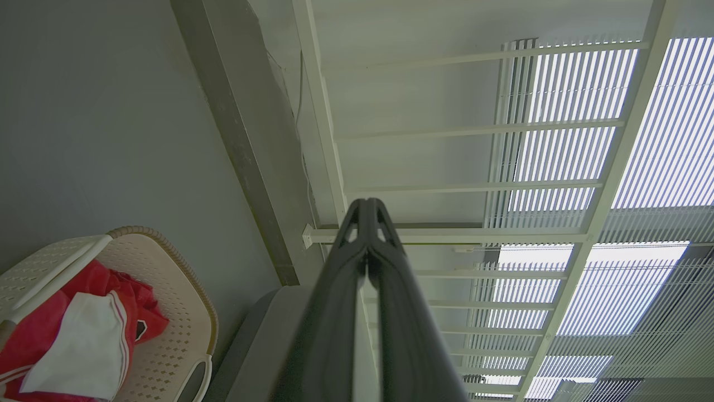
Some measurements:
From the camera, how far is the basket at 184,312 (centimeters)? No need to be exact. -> 45 cm from the camera.
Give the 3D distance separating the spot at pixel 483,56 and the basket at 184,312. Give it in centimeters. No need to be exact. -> Looks like 90 cm.
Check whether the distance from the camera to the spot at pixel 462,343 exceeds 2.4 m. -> no
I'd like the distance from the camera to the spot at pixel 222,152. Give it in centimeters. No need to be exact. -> About 71 cm.
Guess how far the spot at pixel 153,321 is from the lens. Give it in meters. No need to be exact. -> I'd say 0.43 m.
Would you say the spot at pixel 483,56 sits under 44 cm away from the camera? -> no
